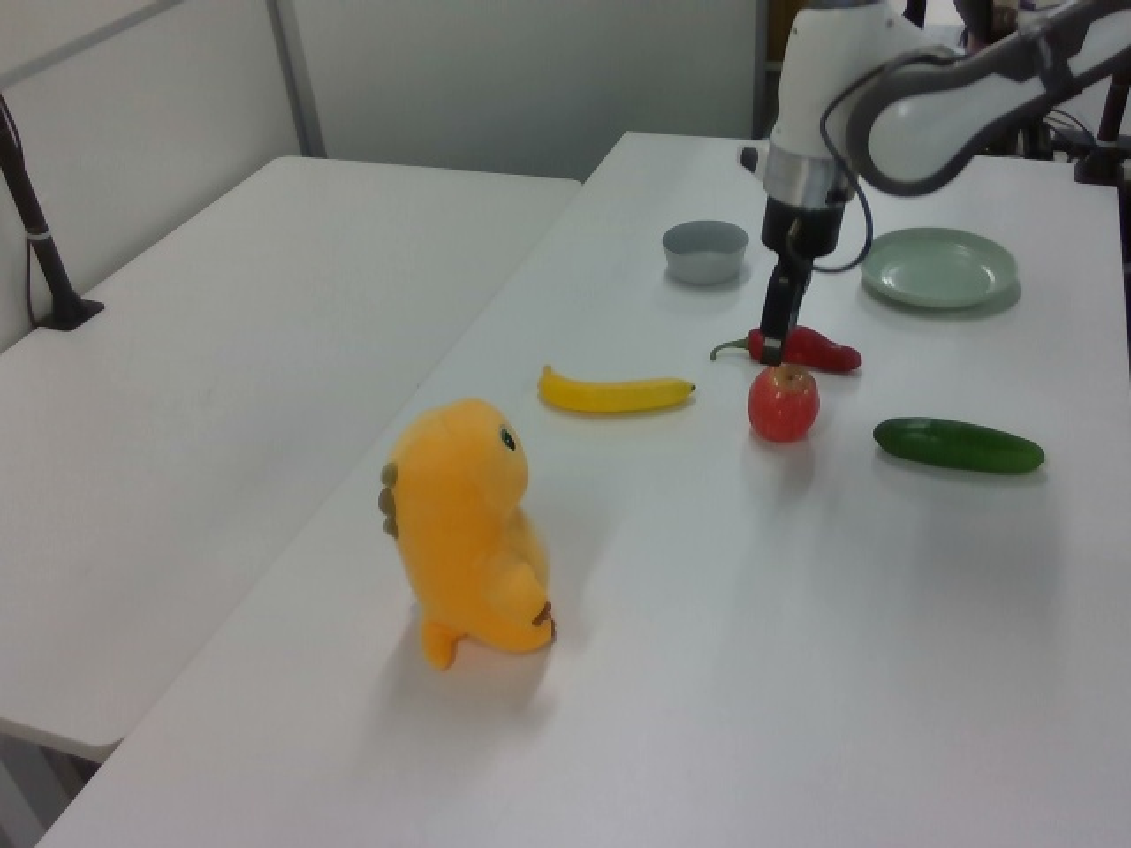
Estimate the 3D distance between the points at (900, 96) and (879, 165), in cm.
5.5
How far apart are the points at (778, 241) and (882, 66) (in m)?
0.184
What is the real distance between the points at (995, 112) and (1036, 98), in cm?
3.0
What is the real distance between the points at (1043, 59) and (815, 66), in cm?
19.4
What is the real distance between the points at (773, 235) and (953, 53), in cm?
22.3
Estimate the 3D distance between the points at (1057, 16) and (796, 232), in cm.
29.2
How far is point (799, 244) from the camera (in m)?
1.035
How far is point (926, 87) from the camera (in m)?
0.848
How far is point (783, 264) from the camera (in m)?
1.050
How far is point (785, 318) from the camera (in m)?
1.041
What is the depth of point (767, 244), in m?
1.056
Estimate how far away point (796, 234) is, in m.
1.030
